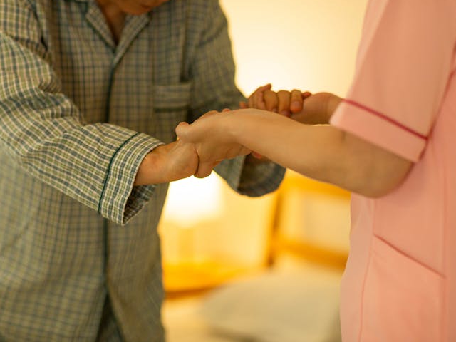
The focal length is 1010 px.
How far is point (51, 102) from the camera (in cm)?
208.1
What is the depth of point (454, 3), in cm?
156.2
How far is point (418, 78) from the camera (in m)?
1.563
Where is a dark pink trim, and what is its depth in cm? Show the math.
Pixel: (385, 118)
Edge pixels: (343, 99), (427, 139)
Size in the image = √((427 - 343)² + (139 - 99)²) = 93 px
Physical size ≈ 14.5 cm
Depth = focal length · physical size / size in the image = 1010 · 14.5 / 93 = 157.5 cm
